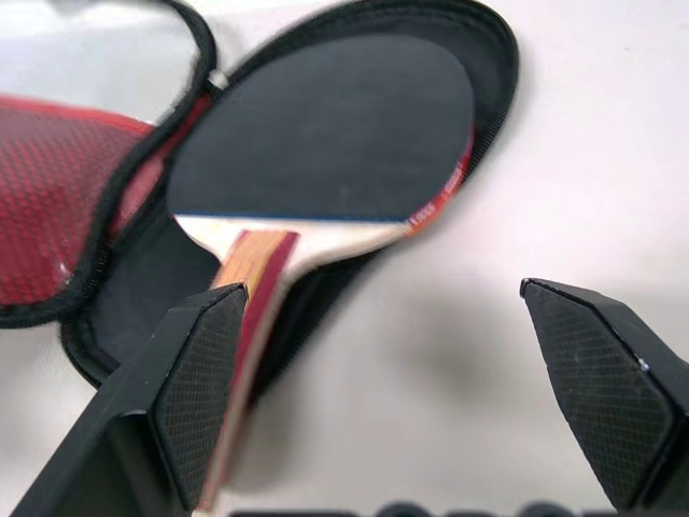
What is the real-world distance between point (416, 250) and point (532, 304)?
0.210 feet

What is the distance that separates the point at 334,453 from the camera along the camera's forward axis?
138mm

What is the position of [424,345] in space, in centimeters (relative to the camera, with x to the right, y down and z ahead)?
(2.9, 2.9, 14.3)

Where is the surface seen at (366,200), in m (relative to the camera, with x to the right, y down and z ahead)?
(0.010, -0.021, 0.158)

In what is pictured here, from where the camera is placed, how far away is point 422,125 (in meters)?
0.17

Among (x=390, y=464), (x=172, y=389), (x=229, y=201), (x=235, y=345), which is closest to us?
(x=172, y=389)

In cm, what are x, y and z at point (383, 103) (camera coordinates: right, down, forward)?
(1.9, -6.7, 18.3)

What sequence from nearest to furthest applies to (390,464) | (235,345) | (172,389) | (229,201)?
(172,389)
(235,345)
(390,464)
(229,201)

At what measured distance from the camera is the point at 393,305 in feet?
0.51

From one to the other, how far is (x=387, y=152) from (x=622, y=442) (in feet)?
0.41

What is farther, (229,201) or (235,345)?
(229,201)

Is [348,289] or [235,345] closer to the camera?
[235,345]

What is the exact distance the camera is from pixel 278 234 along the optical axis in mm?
158

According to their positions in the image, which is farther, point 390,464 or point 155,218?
point 155,218

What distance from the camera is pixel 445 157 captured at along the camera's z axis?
0.517 ft

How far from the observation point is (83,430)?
0.06m

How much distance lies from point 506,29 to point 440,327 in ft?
0.46

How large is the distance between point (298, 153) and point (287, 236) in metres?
0.05

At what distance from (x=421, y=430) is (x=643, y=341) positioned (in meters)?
0.08

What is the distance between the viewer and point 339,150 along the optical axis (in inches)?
6.95

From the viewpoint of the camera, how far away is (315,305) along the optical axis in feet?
0.53

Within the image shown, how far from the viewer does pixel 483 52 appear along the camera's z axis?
19.3 centimetres
